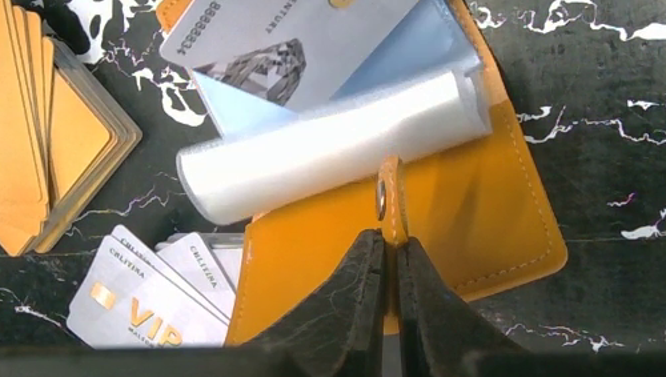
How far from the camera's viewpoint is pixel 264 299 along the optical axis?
0.591 feet

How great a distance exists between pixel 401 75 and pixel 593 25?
63mm

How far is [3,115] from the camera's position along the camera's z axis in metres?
0.25

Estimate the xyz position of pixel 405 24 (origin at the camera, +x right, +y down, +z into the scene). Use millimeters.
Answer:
(23, -51, 177)

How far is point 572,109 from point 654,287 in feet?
0.22

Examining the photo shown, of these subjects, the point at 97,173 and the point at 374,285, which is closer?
the point at 374,285

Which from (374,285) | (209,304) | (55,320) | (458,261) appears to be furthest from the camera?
(55,320)

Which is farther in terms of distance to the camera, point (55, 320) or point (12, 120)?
point (55, 320)

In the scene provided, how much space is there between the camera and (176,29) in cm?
14.8

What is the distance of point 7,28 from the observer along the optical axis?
23.5 cm

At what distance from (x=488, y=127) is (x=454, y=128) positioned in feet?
0.05

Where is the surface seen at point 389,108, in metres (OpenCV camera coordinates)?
(0.016, -0.022, 0.155)

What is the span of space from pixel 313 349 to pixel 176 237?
18.1cm

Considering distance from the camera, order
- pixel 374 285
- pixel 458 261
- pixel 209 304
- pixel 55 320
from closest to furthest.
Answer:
pixel 374 285 < pixel 458 261 < pixel 209 304 < pixel 55 320

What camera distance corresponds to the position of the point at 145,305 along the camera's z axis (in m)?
0.24

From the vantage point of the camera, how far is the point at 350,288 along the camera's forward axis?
10.4 cm

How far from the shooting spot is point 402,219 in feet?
0.46

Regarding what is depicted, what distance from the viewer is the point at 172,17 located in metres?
0.23

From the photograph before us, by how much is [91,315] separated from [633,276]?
0.22 metres

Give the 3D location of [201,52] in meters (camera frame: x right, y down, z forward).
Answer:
(-0.034, -0.036, 0.155)

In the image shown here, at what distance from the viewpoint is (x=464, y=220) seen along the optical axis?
16.1 cm

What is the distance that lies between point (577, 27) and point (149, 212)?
187 millimetres

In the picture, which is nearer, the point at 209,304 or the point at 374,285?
the point at 374,285
